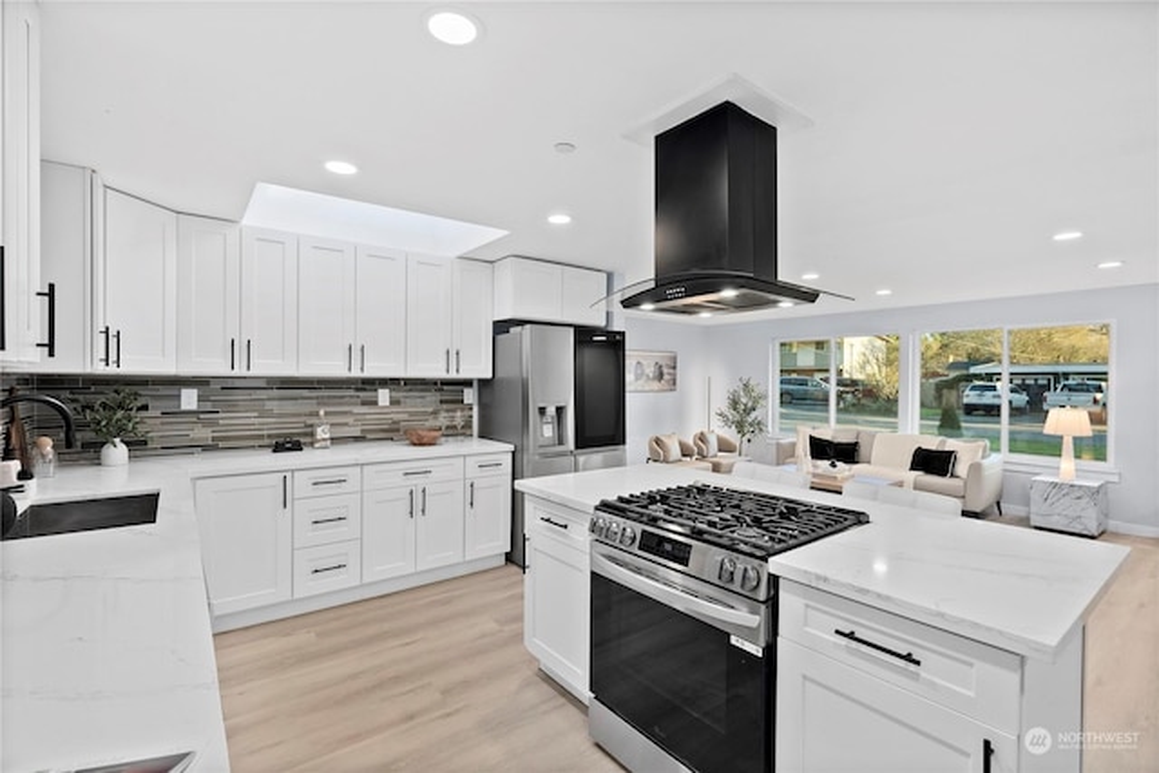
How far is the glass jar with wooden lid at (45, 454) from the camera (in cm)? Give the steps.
Endpoints: (44, 435), (46, 477)
Physical size ~ 19.2 cm
Size in the image = sqrt((46 - 44)**2 + (477 - 435)**2) = 42 px
Focal length ~ 550 px
Distance = focal length * physical size / size in the image = 550 * 19.2 / 42 = 251.4 cm
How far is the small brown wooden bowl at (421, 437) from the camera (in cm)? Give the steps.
Endpoints: (405, 436), (441, 436)
Physical size ~ 25.9 cm
Size in the image = 441 - 405 = 36 px
Distance = focal length * physical size / size in the image = 550 * 25.9 / 36 = 395.7 cm
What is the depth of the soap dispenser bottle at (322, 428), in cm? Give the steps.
Endpoints: (322, 408), (322, 448)
Physical size ~ 27.2 cm
Size in the image = 448 - 408 = 40 px
Distance = focal length * physical size / size in the image = 550 * 27.2 / 40 = 374.0 cm
